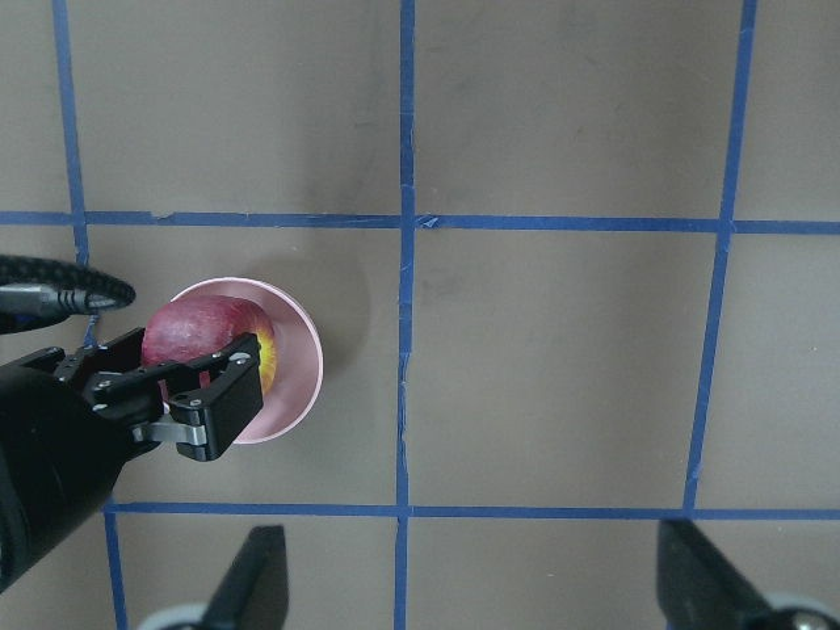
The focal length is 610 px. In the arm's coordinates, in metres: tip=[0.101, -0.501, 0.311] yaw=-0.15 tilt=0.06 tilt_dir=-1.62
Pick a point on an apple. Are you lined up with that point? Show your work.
Apple: pixel (193, 327)
Going straight down, the gripper lands at: (439, 328)
Offset right in the picture ≈ -0.147 m
Offset up in the picture ≈ 0.023 m
Picture right, in the arm's axes = (cos(yaw), sin(yaw)) = (cos(-0.15), sin(-0.15)) = (0.989, -0.149)
Picture up, in the arm's axes = (-sin(yaw), cos(yaw)) = (0.149, 0.989)
Move = offset right × picture right + offset up × picture up = -0.147 × (0.989, -0.149) + 0.023 × (0.149, 0.989) = (-0.142, 0.045) m
New position = tip + move = (0.101, -0.501) + (-0.142, 0.045) = (-0.041, -0.456) m
Length of the move = √((-0.142)² + 0.045²) = 0.149 m
Lined up (within 0.02 m)? 0.149 ≥ 0.02, so no
